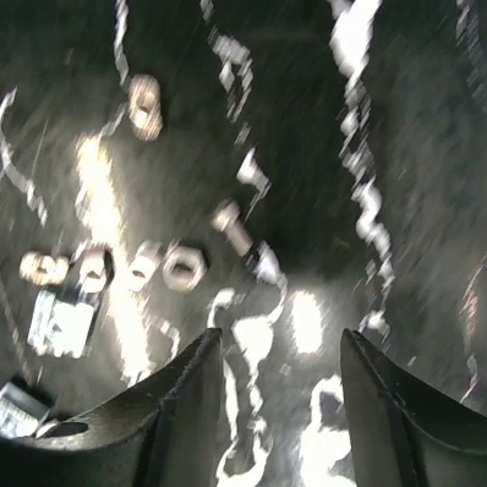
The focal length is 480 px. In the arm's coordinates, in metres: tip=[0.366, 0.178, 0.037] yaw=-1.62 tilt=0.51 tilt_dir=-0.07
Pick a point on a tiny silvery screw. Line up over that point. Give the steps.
Tiny silvery screw: pixel (225, 219)
Where the gripper would land: (280, 305)
Error right in the picture ≈ -0.018 m
Error up in the picture ≈ 0.033 m
Picture right, in the arm's axes = (cos(yaw), sin(yaw)) = (cos(-1.62), sin(-1.62)) = (-0.049, -0.999)
Picture up, in the arm's axes = (-sin(yaw), cos(yaw)) = (0.999, -0.049)
Move = error right · picture right + error up · picture up = -0.018 · (-0.049, -0.999) + 0.033 · (0.999, -0.049) = (0.034, 0.016) m
Goal = tip + move = (0.366, 0.178) + (0.034, 0.016) = (0.400, 0.194) m
Distance to move = √(0.034² + 0.016²) = 0.038 m
Lined up before the move (within 0.02 m)? 0.038 ≥ 0.02, so no
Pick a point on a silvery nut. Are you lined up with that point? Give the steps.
Silvery nut: pixel (143, 87)
Where the gripper would land: (280, 305)
Error right in the picture ≈ -0.040 m
Error up in the picture ≈ 0.074 m
Picture right, in the arm's axes = (cos(yaw), sin(yaw)) = (cos(-1.62), sin(-1.62)) = (-0.049, -0.999)
Picture up, in the arm's axes = (-sin(yaw), cos(yaw)) = (0.999, -0.049)
Move = error right · picture right + error up · picture up = -0.040 · (-0.049, -0.999) + 0.074 · (0.999, -0.049) = (0.076, 0.036) m
Goal = tip + move = (0.366, 0.178) + (0.076, 0.036) = (0.442, 0.214) m
Distance to move = √(0.076² + 0.036²) = 0.084 m
Lined up (within 0.02 m)? 0.084 ≥ 0.02, so no
